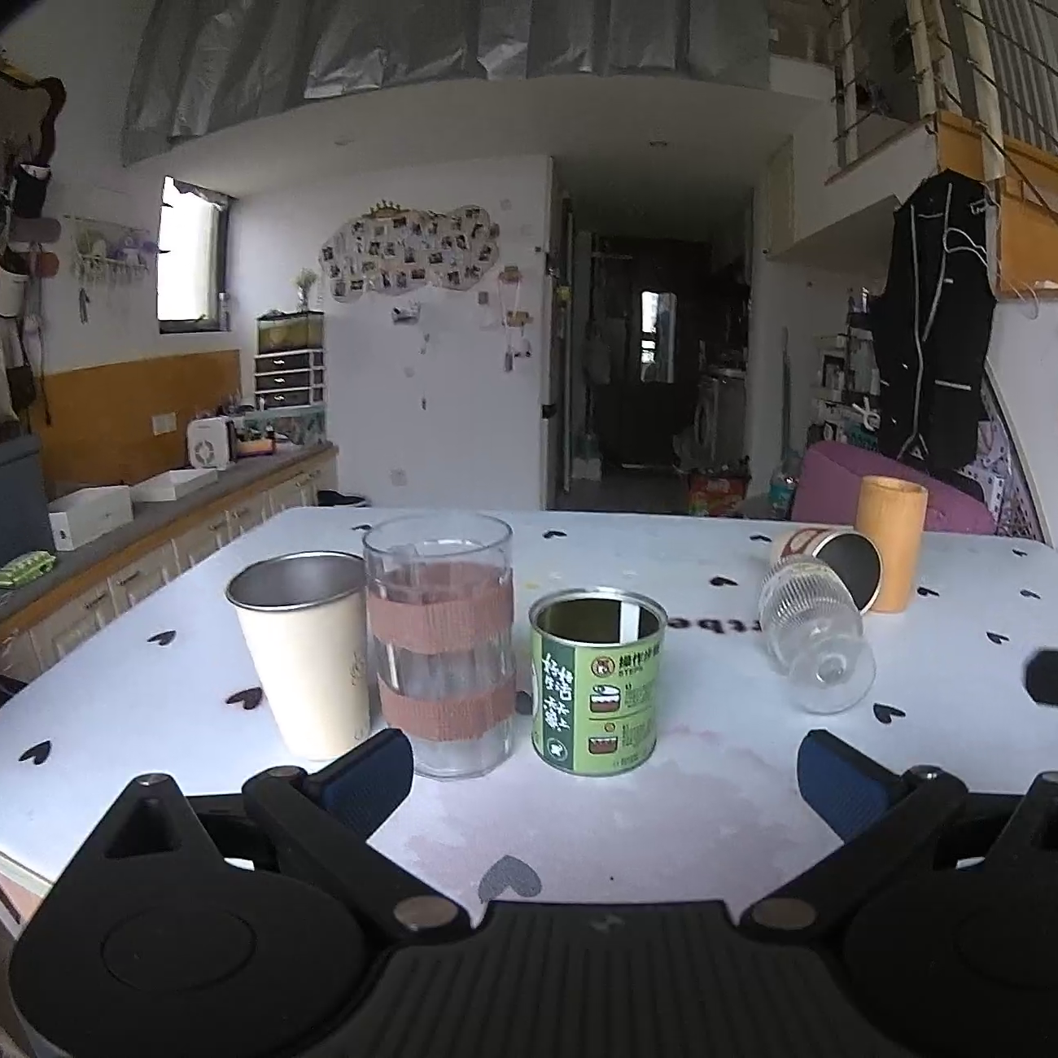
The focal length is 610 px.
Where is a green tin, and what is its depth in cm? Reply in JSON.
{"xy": [595, 681], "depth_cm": 29.9}
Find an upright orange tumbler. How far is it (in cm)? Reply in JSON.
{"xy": [891, 542], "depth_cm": 51.5}
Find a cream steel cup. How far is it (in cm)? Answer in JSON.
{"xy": [304, 651], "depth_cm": 27.9}
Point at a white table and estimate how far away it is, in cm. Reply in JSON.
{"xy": [688, 797], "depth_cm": 30.8}
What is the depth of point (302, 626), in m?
0.272
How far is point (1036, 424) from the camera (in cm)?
80.0
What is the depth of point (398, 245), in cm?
241.5
